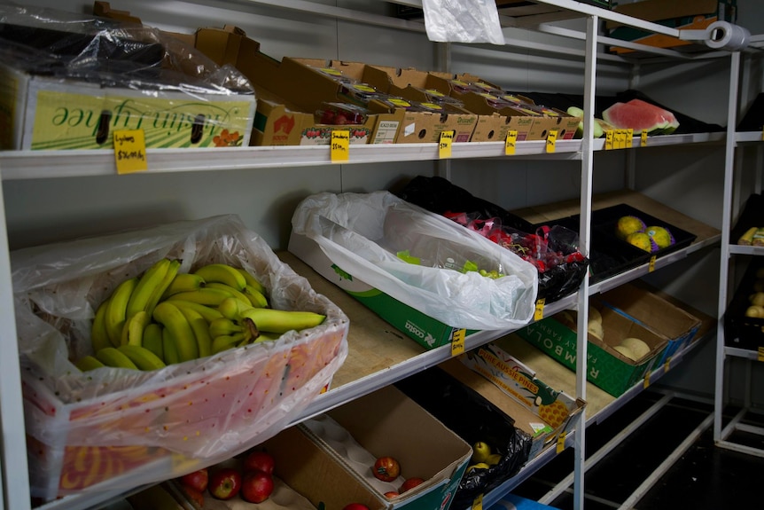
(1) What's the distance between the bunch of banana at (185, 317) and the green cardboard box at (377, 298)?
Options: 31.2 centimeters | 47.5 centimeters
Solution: 47.5 centimeters
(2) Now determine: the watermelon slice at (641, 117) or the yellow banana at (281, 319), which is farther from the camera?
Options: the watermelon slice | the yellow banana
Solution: the watermelon slice
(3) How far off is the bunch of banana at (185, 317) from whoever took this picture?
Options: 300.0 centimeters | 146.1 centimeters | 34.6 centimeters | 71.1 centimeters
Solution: 146.1 centimeters
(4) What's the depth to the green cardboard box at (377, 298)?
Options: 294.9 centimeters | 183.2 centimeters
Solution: 183.2 centimeters
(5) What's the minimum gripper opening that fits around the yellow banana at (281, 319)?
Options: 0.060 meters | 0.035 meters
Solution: 0.035 meters
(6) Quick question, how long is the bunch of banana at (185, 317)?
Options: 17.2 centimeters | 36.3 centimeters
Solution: 36.3 centimeters
